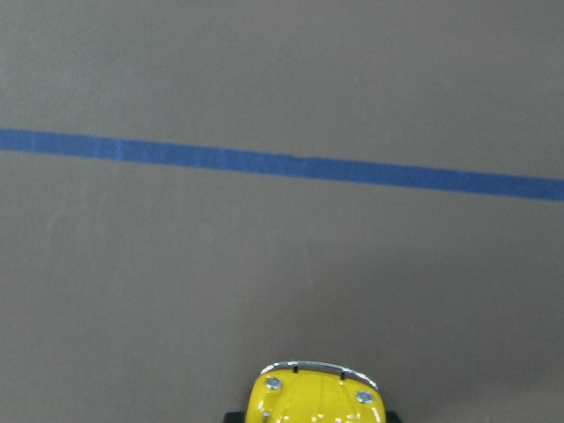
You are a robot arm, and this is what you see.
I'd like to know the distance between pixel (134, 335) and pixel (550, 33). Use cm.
24.0
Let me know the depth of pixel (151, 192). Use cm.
17.6
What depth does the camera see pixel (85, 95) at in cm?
18.5
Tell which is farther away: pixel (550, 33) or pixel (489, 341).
pixel (550, 33)
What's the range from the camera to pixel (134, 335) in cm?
16.3
